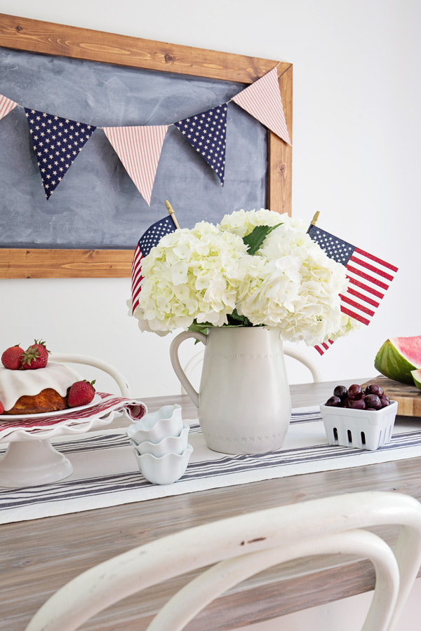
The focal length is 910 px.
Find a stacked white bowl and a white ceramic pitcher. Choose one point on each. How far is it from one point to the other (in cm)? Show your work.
Stacked white bowl: pixel (161, 444), depth ≈ 142.8 cm
White ceramic pitcher: pixel (240, 388), depth ≈ 157.5 cm
Gap across the image ≈ 15.0 cm
Depth gap = 157.5 − 142.8 = 14.7 cm
Total distance = √(gap across the image² + depth gap²) = √(15.0² + 14.7²) = 21.0 cm
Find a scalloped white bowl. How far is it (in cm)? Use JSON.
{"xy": [164, 466], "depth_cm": 143.6}
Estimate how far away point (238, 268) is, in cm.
150.8
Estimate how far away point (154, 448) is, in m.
1.431
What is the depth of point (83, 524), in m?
1.309
